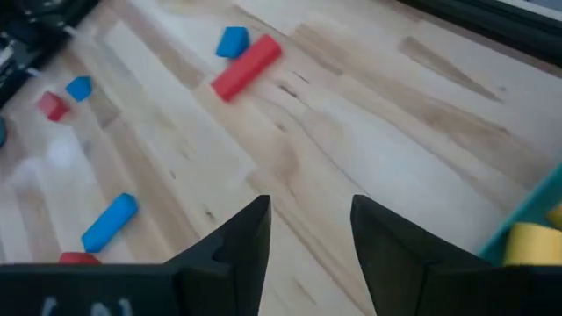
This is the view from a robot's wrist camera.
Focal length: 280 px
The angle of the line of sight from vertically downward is 30 degrees.
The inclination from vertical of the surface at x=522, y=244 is 74 degrees.
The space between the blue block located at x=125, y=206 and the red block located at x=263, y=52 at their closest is 16 centimeters.
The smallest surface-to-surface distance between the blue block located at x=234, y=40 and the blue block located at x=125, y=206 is 20 centimeters.
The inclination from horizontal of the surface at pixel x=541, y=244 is 7 degrees.
